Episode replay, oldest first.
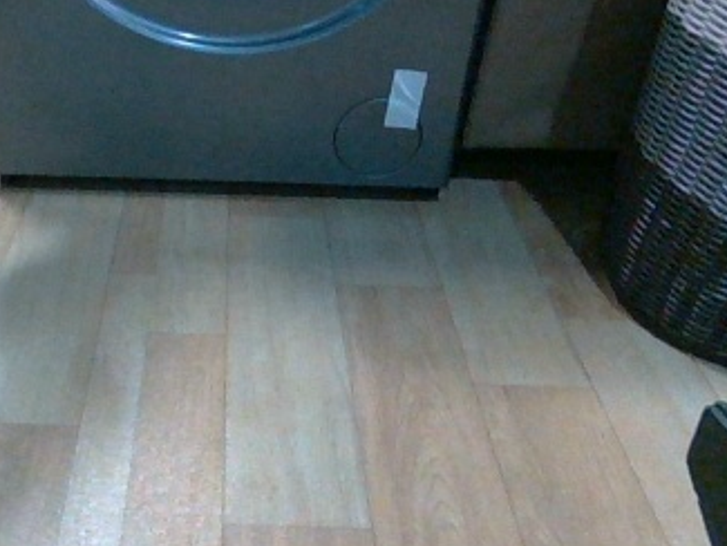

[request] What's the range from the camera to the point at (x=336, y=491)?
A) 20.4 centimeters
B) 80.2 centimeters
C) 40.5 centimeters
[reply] B) 80.2 centimeters
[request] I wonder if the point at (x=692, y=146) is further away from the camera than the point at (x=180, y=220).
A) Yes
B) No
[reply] B) No
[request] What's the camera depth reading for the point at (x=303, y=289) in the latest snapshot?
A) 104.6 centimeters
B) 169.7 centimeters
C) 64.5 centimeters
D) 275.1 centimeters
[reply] A) 104.6 centimeters
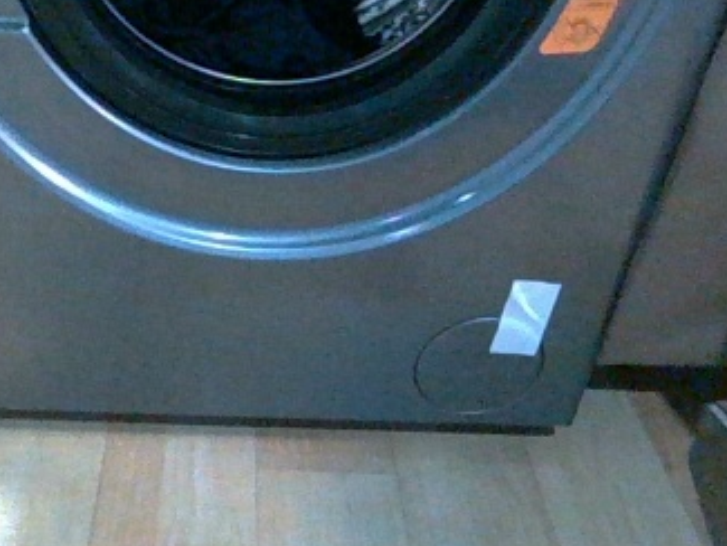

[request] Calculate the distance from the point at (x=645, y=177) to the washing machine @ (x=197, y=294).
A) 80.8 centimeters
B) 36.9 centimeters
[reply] B) 36.9 centimeters
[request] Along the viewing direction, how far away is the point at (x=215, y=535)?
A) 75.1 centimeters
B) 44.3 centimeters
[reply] A) 75.1 centimeters
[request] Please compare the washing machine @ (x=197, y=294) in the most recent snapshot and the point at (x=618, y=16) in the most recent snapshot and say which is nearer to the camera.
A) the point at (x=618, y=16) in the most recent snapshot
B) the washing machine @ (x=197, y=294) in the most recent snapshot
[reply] A) the point at (x=618, y=16) in the most recent snapshot
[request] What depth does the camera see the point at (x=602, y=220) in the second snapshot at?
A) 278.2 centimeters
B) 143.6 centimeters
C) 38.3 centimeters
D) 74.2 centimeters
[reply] D) 74.2 centimeters
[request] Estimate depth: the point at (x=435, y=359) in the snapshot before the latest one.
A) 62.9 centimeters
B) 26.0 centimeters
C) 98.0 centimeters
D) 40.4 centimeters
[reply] C) 98.0 centimeters
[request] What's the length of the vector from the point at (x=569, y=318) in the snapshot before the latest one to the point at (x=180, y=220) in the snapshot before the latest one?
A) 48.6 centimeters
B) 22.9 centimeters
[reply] A) 48.6 centimeters
